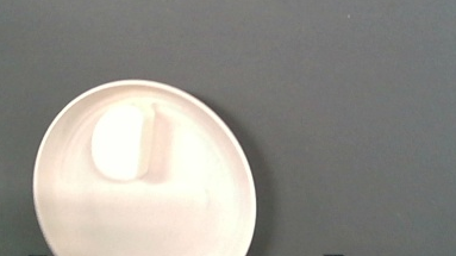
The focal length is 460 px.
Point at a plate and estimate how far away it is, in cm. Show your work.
Location: (145, 187)
Edge pixels: (35, 195), (255, 195)
Apparent span = 255 - 35 = 220 px
Actual span ~ 19.4 cm
Depth = focal length * actual span / apparent span = 460 * 19.4 / 220 = 40.6 cm
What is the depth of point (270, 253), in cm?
39.3
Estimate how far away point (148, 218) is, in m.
0.403
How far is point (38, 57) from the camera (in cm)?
41.8
